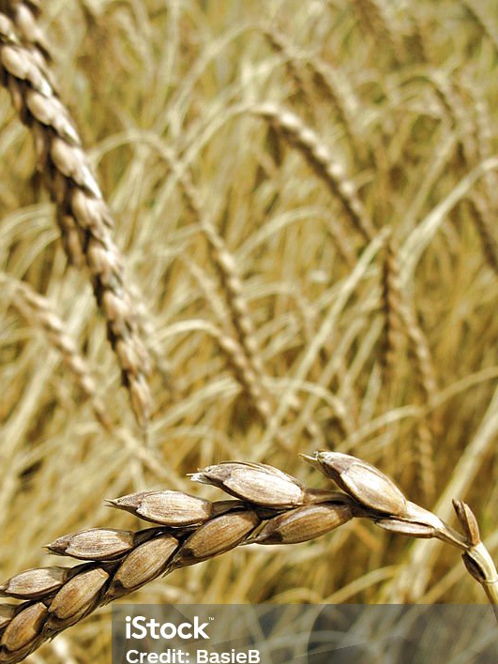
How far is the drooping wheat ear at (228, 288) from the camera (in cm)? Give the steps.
Endpoints: (155, 135), (271, 418)
Real size: about 8.3 cm
Size in pixels = sqrt((271 - 155)^2 + (418 - 135)^2) = 306 px
Focal length: about 1930 px
Distance from the camera = focal length * real size / size in pixels = 1930 * 8.3 / 306 = 52.3 cm
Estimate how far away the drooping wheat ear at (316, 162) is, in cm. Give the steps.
Endpoints: (262, 104), (374, 234)
Real size: about 4.7 cm
Size in pixels = sqrt((374 - 262)^2 + (234 - 104)^2) = 172 px
Distance from the camera = focal length * real size / size in pixels = 1930 * 4.7 / 172 = 52.7 cm
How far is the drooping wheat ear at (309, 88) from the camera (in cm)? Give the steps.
Endpoints: (276, 30), (354, 145)
Real size: about 4.7 cm
Size in pixels = sqrt((354 - 276)^2 + (145 - 30)^2) = 139 px
Distance from the camera = focal length * real size / size in pixels = 1930 * 4.7 / 139 = 65.3 cm
